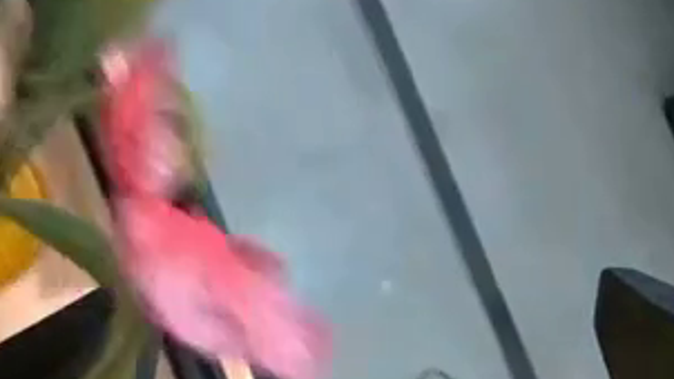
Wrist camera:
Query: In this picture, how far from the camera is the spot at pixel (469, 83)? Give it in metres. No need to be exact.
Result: 1.88 metres
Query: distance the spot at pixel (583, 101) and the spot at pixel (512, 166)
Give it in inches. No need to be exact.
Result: 16 inches
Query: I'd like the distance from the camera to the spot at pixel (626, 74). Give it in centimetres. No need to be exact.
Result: 229 centimetres
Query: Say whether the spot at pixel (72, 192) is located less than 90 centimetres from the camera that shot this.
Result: yes
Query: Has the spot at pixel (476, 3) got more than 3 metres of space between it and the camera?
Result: no
